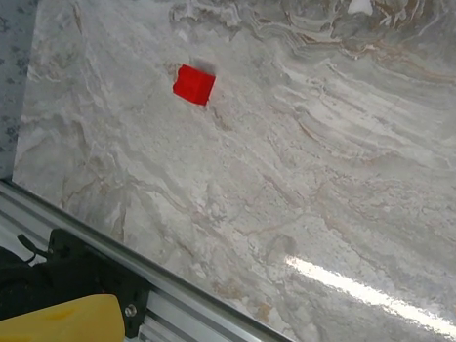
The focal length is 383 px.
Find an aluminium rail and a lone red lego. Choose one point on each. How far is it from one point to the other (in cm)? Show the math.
Aluminium rail: pixel (217, 340), depth ≈ 38.1 cm
Lone red lego: pixel (193, 85), depth ≈ 37.2 cm
Offset in the image plane ≈ 25.5 cm
Depth offset = 38.1 - 37.2 = 0.9 cm
Straight-line distance = √(offset in the image plane² + depth offset²) = √(25.5² + 0.9²) = 25.5 cm
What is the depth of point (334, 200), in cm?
31.7
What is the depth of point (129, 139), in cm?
45.5
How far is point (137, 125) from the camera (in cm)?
44.8
